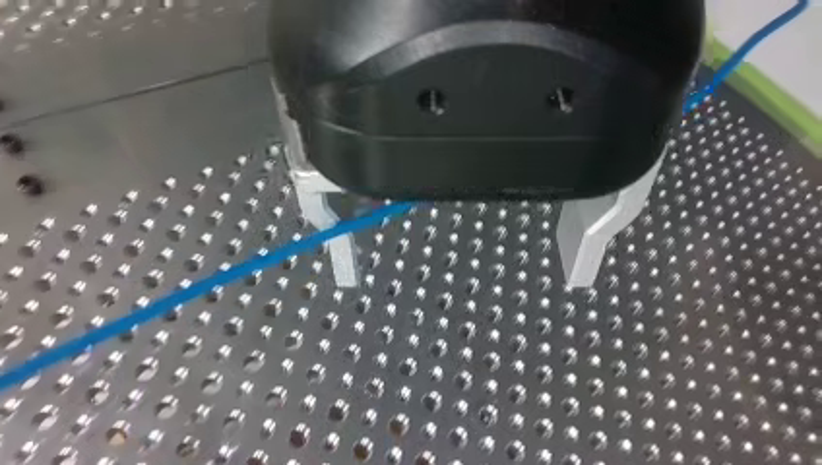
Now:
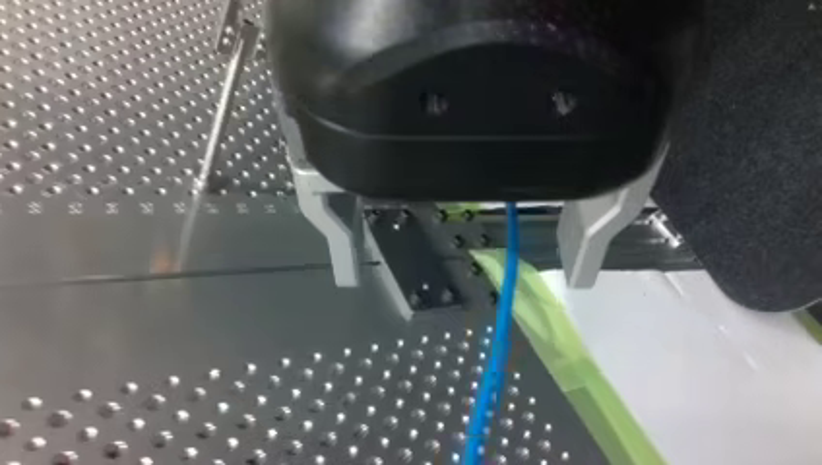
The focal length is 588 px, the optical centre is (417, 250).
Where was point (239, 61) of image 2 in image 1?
out of view
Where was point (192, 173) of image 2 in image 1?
out of view
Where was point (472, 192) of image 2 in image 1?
on the gripper
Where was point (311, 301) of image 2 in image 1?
hidden
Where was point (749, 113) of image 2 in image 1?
out of view
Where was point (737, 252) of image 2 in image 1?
out of view
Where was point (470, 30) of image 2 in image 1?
moved
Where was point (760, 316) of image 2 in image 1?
out of view
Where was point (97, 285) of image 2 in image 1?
hidden
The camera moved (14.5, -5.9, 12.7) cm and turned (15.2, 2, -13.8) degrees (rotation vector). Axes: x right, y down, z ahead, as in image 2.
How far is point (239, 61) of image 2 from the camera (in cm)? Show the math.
Match in image 1: out of view, so can't triangulate
Depth ≈ 34.5 cm
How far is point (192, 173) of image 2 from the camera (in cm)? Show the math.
Match in image 1: out of view, so can't triangulate
Depth ≈ 40.9 cm
